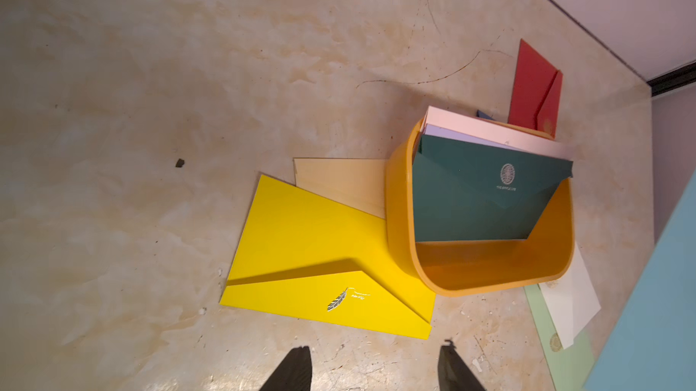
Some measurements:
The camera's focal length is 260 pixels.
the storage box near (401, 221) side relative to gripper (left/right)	right
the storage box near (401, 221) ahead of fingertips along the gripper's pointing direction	15.1 centimetres
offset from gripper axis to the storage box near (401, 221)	3.1 centimetres to the right and 2.2 centimetres down
